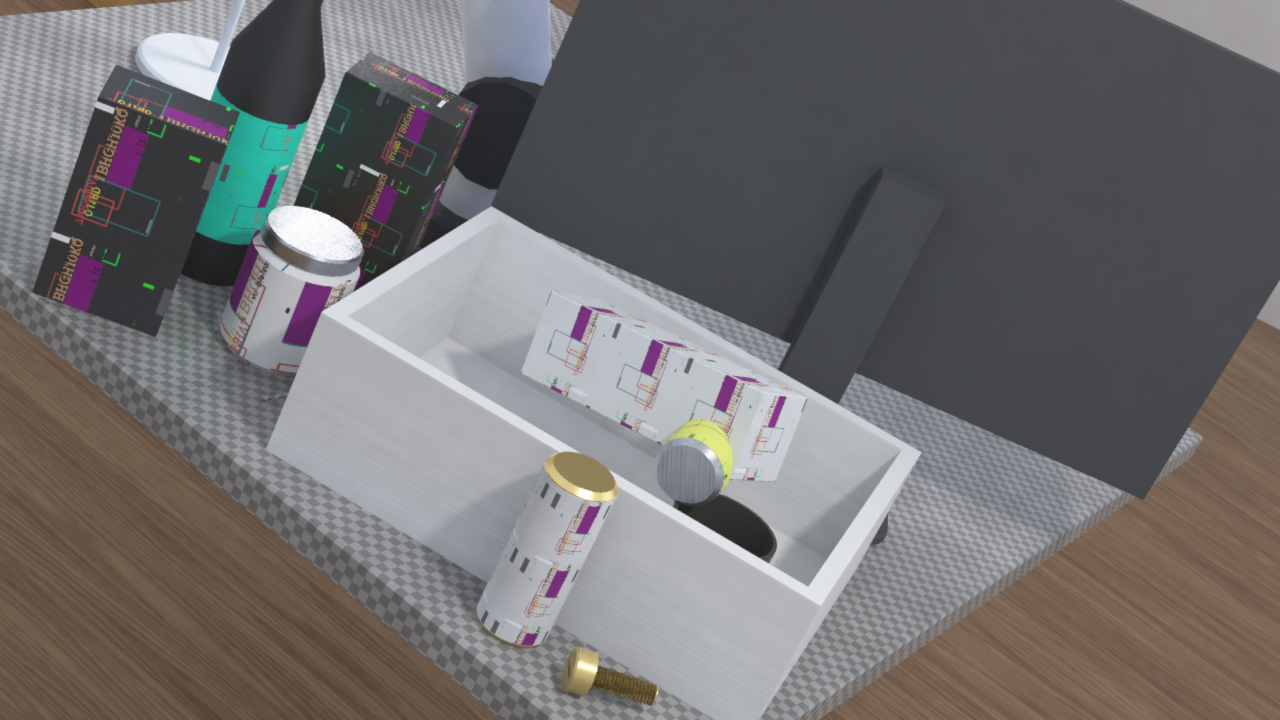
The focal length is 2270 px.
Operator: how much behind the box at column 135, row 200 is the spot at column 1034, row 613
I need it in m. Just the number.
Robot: 1.74
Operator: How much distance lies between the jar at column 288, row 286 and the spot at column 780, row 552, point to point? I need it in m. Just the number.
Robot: 0.44
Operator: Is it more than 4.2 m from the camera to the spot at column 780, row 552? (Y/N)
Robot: N.
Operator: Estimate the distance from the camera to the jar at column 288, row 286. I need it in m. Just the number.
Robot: 1.68
